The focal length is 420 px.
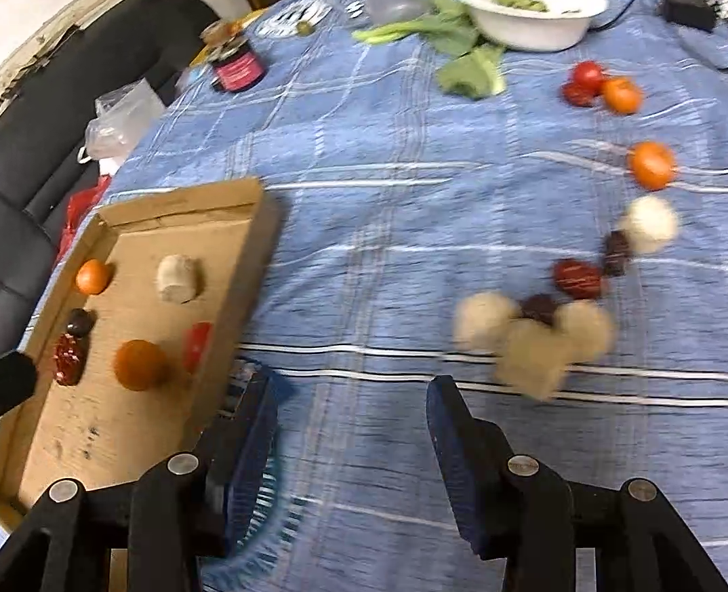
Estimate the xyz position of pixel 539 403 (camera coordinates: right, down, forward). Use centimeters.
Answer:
(8.7, 5.4, 18.8)

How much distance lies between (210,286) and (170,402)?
3.50 inches

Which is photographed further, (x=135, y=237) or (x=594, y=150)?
(x=135, y=237)

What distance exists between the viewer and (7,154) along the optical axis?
2.511 ft

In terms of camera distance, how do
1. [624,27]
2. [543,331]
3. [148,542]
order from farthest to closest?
1. [624,27]
2. [543,331]
3. [148,542]

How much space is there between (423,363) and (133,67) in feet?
4.09

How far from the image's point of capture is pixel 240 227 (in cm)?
31.1

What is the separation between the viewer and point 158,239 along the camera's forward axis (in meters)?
0.34

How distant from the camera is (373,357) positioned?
0.23m

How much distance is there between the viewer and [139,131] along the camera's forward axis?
0.71 metres

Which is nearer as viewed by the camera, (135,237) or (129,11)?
(135,237)

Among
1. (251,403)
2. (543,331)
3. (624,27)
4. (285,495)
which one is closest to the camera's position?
(251,403)

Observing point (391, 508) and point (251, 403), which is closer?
point (251, 403)

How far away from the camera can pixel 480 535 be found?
0.07 meters

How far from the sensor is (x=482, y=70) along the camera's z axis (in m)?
0.32

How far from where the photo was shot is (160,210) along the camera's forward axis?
325 millimetres

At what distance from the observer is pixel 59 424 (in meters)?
0.26

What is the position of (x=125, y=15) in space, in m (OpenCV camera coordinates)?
(-0.730, -0.856, 0.908)

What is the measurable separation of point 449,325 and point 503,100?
0.659 ft

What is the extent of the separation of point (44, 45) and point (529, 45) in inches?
54.88

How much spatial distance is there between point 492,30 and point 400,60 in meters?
0.10

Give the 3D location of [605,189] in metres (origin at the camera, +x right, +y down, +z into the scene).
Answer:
(0.159, -0.068, 0.234)

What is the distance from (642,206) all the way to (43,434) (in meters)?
0.47
